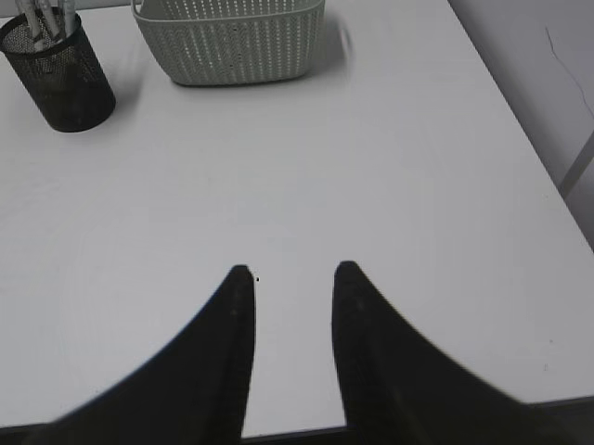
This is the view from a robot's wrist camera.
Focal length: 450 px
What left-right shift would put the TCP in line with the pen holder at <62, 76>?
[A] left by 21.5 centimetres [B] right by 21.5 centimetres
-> A
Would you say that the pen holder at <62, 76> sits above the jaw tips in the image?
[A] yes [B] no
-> A
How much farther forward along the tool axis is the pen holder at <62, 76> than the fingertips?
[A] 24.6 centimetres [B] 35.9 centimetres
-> B
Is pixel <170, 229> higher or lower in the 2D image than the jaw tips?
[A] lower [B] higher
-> B
